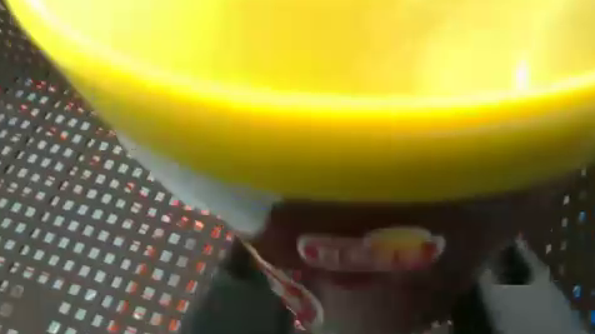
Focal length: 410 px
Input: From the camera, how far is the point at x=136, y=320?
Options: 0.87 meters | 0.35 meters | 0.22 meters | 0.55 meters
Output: 0.22 meters
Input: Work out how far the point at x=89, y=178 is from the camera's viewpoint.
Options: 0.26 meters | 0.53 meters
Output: 0.26 meters
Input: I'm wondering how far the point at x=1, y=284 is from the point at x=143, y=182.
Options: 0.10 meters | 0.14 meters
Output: 0.10 meters
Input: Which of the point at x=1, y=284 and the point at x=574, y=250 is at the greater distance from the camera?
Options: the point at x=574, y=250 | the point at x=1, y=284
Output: the point at x=1, y=284
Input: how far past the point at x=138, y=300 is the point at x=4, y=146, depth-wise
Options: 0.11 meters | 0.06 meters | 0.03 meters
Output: 0.06 meters
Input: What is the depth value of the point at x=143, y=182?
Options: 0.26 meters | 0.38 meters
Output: 0.26 meters
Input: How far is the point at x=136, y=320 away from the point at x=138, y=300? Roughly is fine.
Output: 0.01 meters.
